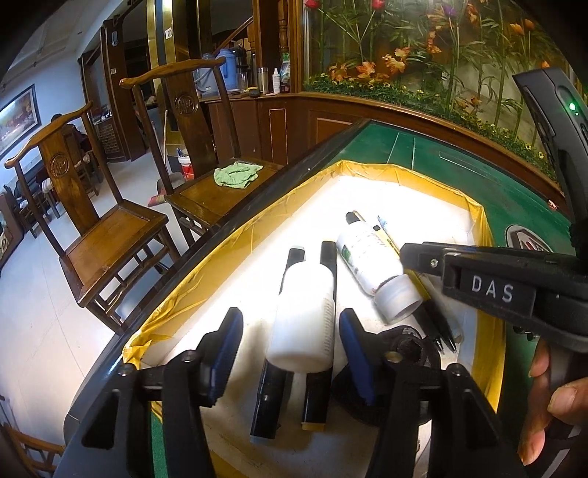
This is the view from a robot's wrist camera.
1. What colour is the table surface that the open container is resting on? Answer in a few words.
Dark green
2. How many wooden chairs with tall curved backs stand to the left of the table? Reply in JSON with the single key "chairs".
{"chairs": 2}
3. what is distance of the green cloth located at (x=236, y=175) to the camera
Answer in a sentence.
The green cloth located at (x=236, y=175) is at a depth of 82.3 cm.
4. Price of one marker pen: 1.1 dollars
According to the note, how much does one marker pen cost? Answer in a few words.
1.1 dollars
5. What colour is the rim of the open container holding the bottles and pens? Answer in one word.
Yellow
6. How much distance lies between the label located at (x=368, y=254) and the point at (x=445, y=191), point to point? Answer in a sentence.
The estimated distance from the point at (x=445, y=191) to the label located at (x=368, y=254) is 13.8 cm.
